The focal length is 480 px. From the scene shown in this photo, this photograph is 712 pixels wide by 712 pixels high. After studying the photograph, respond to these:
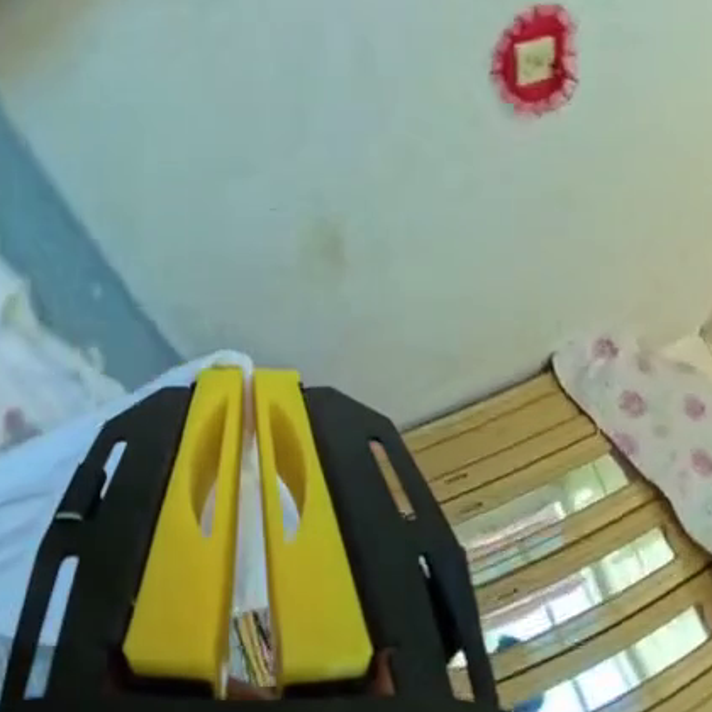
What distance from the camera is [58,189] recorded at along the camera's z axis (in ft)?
2.489

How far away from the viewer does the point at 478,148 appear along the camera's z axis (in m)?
1.140

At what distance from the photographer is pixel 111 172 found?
807 millimetres

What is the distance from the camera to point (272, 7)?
0.714 metres

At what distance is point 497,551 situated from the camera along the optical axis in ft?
5.996

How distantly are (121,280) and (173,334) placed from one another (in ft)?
0.934

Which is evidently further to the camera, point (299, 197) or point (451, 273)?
point (451, 273)

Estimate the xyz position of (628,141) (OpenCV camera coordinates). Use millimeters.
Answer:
(865, -654, 1303)

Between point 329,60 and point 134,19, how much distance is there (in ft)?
1.215

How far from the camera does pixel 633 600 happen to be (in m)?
1.657

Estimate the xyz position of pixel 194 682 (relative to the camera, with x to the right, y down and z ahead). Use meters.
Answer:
(-0.021, 0.046, 0.054)

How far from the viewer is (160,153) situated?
828mm

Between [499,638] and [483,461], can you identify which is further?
[483,461]

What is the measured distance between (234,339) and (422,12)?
0.940 m

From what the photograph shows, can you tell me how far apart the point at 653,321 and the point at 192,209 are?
2.476 metres

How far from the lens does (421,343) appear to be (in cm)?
169.3

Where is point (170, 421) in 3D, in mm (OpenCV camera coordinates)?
(-39, 14, 95)

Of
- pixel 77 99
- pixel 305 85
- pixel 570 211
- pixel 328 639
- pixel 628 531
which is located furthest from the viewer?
pixel 628 531

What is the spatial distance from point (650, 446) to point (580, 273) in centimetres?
81.5

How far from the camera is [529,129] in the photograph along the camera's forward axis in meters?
1.150

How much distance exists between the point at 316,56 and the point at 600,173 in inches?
39.31

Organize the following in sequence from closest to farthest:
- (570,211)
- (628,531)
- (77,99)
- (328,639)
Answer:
1. (328,639)
2. (77,99)
3. (570,211)
4. (628,531)

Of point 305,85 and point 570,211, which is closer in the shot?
point 305,85
